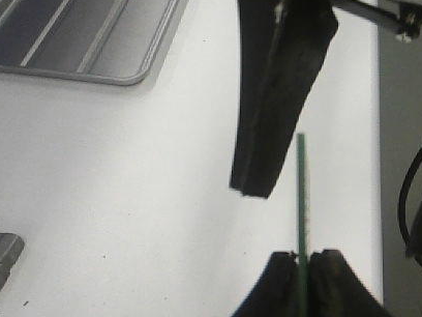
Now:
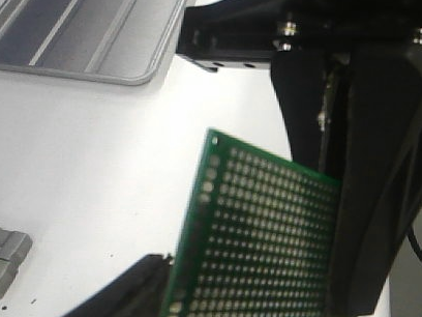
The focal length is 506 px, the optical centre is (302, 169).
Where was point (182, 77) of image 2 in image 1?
[176, 76]
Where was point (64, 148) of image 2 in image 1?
[56, 149]
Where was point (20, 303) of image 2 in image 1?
[12, 305]
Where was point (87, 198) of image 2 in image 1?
[79, 199]
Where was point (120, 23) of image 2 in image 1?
[112, 23]
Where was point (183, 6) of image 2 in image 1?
[175, 6]
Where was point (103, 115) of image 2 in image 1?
[96, 115]
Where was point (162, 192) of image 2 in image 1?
[155, 192]
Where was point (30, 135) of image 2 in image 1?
[21, 136]
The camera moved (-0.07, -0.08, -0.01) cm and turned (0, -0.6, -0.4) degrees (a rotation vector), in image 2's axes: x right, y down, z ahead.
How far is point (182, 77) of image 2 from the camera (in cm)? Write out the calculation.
Match in image 1: (176, 76)
Lens distortion: small
Corrected for the turn = (176, 76) rotated by (0, 0.6, 0.4) degrees = (182, 75)
Disparity in y = 75 - 77 = -2 px, too small to triangulate
Depth ≈ 40.5 cm
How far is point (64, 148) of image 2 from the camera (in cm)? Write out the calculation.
Match in image 1: (56, 149)
Lens distortion: small
Corrected for the turn = (56, 149) rotated by (0, 0.6, 0.4) degrees = (63, 147)
Disparity in x = 63 - 64 = -1 px, too small to triangulate
Depth ≈ 35.5 cm
